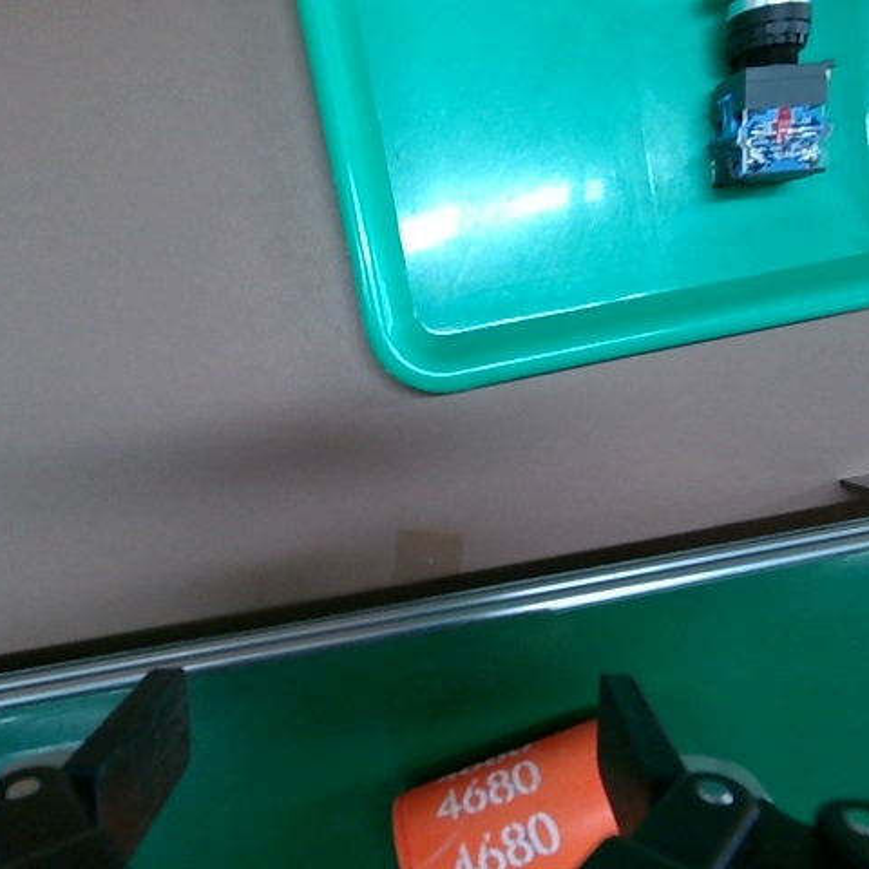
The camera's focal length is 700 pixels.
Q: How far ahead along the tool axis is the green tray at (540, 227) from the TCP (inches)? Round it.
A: 6 inches forward.
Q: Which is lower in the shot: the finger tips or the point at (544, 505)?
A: The finger tips are lower in the shot.
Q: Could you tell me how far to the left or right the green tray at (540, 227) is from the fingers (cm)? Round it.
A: About 5 centimetres right.
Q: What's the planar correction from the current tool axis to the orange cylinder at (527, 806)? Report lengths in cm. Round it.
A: Shift 4 centimetres right and 8 centimetres down.
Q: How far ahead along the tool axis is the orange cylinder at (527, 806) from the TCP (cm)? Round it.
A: 7 centimetres forward.
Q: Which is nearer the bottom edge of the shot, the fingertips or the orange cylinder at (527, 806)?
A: The orange cylinder at (527, 806) is closer to the bottom edge than the fingertips.
